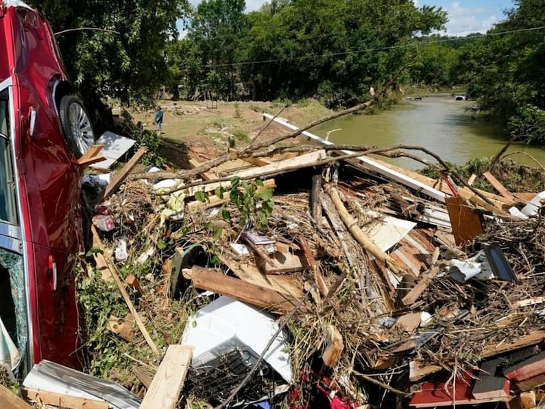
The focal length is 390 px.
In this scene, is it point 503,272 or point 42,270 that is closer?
point 42,270

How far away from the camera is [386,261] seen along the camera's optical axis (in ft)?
12.4

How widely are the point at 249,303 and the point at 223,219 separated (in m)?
1.04

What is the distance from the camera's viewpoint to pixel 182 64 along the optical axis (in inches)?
1239

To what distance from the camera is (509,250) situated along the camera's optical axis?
12.9ft

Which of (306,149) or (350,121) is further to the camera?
(350,121)

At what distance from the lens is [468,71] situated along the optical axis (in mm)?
35156

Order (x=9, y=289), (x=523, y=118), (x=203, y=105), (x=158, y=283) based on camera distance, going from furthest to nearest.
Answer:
(x=203, y=105) → (x=523, y=118) → (x=158, y=283) → (x=9, y=289)

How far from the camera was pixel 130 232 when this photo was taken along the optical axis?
3.52m

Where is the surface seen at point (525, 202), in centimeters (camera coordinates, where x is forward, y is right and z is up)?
(514, 279, 2)

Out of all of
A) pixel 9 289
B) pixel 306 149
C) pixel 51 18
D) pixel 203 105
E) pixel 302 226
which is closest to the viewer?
pixel 9 289

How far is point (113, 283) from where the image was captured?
9.81ft

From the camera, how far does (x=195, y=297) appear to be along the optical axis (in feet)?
10.1

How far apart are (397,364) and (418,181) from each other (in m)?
3.03

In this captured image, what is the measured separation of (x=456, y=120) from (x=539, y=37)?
9.11 m

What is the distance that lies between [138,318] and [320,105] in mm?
29507

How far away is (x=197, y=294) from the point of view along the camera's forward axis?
121 inches

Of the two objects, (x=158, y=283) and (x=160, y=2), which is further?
(x=160, y=2)

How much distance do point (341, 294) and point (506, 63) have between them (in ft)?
85.1

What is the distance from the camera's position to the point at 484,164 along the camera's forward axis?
716 centimetres

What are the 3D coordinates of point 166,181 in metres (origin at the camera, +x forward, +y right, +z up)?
(4.23, -1.20, 0.26)

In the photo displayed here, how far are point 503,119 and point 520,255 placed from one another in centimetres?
2260

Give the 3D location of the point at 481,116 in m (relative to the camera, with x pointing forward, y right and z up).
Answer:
(30.41, 13.85, 6.07)
